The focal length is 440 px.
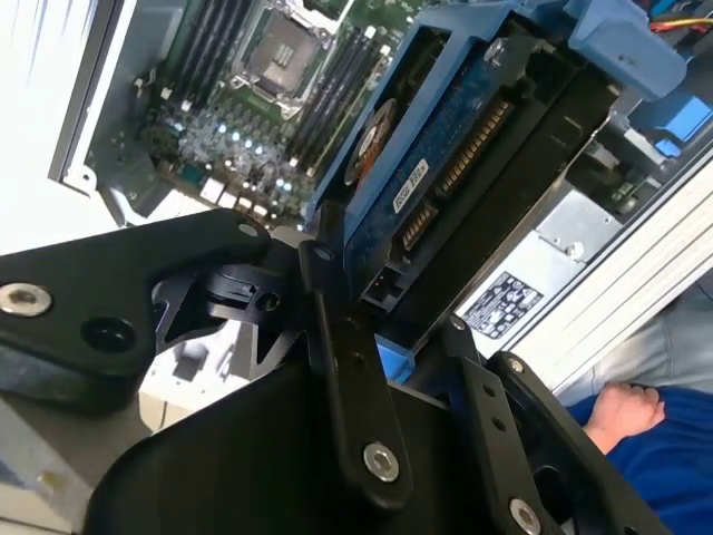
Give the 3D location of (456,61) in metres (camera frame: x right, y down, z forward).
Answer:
(0.027, -0.054, 0.117)

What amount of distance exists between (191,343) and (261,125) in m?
0.335

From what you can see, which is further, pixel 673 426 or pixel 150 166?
pixel 673 426

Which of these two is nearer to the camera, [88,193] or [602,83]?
[602,83]

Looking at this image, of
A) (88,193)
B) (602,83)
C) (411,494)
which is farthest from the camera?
(88,193)

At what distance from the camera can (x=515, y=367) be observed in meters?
0.118

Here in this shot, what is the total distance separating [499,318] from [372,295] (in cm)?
32.4

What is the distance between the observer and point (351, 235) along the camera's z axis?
0.137 meters

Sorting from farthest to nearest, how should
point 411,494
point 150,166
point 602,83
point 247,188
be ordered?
1. point 247,188
2. point 150,166
3. point 602,83
4. point 411,494

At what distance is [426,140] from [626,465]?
3.269ft

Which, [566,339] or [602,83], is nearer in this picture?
[602,83]

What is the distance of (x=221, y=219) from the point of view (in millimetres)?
107

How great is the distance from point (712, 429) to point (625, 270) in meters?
0.794

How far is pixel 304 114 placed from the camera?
0.450 metres

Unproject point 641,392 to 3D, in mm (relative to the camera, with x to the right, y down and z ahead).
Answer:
(574, 256, 874)

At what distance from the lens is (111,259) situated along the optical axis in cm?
8.0

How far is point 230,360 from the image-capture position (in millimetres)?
632

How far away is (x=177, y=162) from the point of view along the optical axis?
472 millimetres

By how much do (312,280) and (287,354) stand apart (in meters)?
0.018

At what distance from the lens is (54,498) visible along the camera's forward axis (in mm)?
59

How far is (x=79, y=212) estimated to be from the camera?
34.5 centimetres

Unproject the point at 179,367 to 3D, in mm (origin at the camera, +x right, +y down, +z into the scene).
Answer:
(-256, 150, 646)

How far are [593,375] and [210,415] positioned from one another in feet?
3.283
